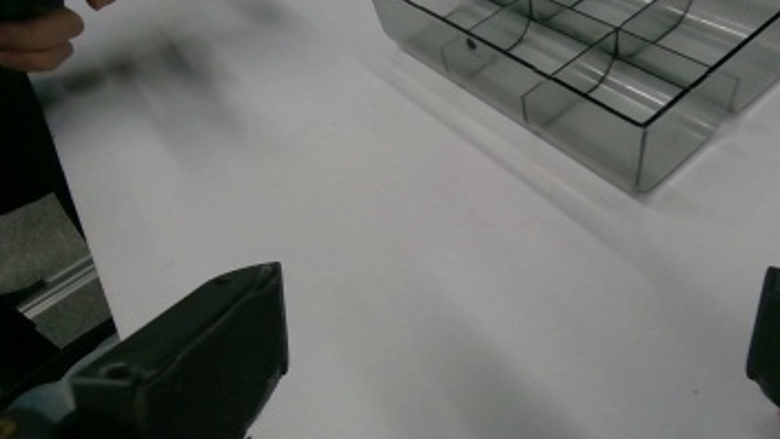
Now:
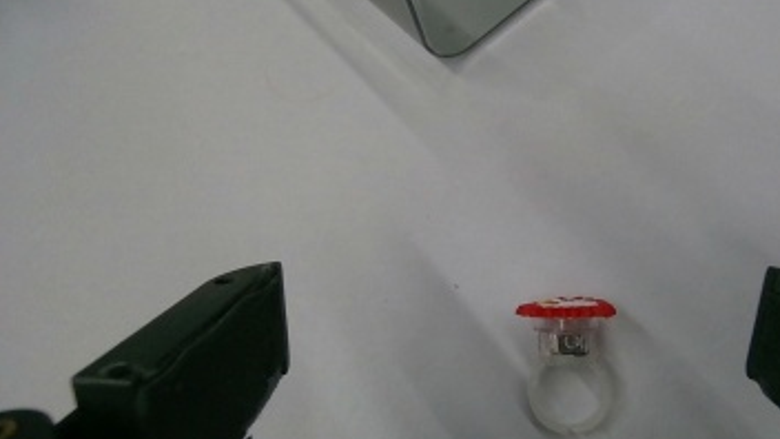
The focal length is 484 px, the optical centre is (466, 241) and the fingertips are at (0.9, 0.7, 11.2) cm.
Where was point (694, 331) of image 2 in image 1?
out of view
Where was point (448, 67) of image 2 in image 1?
[638, 201]
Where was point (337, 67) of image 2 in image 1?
[536, 201]
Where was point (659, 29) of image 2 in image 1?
out of view
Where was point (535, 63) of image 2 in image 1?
[716, 197]
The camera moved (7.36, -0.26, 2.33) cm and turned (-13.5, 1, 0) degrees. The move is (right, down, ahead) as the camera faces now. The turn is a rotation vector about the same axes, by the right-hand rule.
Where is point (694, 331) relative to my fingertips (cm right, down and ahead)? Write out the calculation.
Match in image 1: out of view, so can't triangulate
Depth by eye ~ 12.1 cm
Right of the camera = (x - centre x) * depth / focal length = (694 - 466) * 12.1 / 484 = 5.7 cm
Down from the camera = (y - centre y) * depth / focal length = (331 - 241) * 12.1 / 484 = 2.2 cm
From the fingertips = (right, down, depth) - fingertips = (5.7, 2.2, 12.1) - (0.9, 0.7, 11.2) = (4.8, 1.5, 0.9) cm
Is that point where the fingertips would close? maybe
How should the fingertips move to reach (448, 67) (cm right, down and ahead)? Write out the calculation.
Match in image 1: (638, 201)
Lens distortion: small
Without the rotation = (638, 201) rotated by (13.5, -1, 0) degrees = (637, 82)
Parallax in x = 637 - 448 = 189 px
Pixels from centre = 637 - 466 = 171 px
Depth = (focal length * move right - pixels from centre * move ahead) / parallax = (484 * 7.36 - 171 * 2.33) / 189 = (3562.24 - 398.43) / 189 = 3163.81 / 189 = 16.7 cm
Right of the camera = (x - centre x) * depth / focal length = (448 - 466) * 16.7 / 484 = -0.6 cm
Down from the camera = (y - centre y) * depth / focal length = (67 - 241) * 16.7 / 484 = -6.0 cm
From the fingertips = (right, down, depth) - fingertips = (-0.6, -6.0, 16.7) - (0.9, 0.7, 11.2) = (-1.5, -6.7, 5.5) cm
Is that point where the fingertips would close? no
